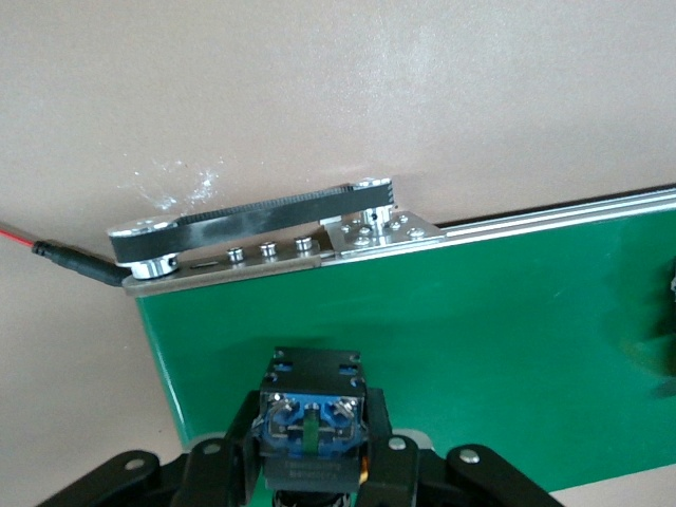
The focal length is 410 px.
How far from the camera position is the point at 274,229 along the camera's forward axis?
178mm

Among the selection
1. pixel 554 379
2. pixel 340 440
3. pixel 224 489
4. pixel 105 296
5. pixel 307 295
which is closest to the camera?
pixel 224 489

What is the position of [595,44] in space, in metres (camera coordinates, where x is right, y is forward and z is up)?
(0.143, 0.229, 0.120)

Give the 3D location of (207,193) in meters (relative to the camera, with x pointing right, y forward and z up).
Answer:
(-0.073, 0.222, 0.035)

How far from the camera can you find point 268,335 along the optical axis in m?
0.177

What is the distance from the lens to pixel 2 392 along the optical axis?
0.238m

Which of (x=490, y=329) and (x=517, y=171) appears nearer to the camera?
(x=490, y=329)

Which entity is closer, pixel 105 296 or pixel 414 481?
pixel 414 481

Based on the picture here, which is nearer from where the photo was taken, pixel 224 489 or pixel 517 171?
pixel 224 489

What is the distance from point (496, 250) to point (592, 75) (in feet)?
0.457

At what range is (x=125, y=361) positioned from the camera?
243 mm

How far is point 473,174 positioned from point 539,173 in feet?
0.138

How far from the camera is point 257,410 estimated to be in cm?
14.4

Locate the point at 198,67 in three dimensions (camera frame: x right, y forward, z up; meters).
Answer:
(-0.072, 0.204, 0.096)

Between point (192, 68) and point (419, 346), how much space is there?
0.176m

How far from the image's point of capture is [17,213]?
212 mm

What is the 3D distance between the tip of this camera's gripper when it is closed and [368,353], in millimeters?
36

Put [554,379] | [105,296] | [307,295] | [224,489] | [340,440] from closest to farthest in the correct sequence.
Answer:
[224,489] → [340,440] → [307,295] → [554,379] → [105,296]

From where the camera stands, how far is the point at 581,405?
0.205 meters

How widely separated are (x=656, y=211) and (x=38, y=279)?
1.027 feet

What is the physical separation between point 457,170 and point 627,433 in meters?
0.167

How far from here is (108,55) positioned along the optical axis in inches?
7.77

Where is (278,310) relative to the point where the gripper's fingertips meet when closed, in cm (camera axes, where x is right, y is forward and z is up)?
(-1.6, 0.9, 4.0)

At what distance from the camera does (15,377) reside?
9.31 inches

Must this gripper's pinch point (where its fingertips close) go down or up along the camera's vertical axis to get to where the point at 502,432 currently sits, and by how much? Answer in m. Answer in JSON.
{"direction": "down", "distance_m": 0.025}

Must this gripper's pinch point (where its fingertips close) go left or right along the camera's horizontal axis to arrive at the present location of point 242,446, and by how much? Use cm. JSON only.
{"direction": "left", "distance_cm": 1.9}

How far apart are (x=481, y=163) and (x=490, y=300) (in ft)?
0.308
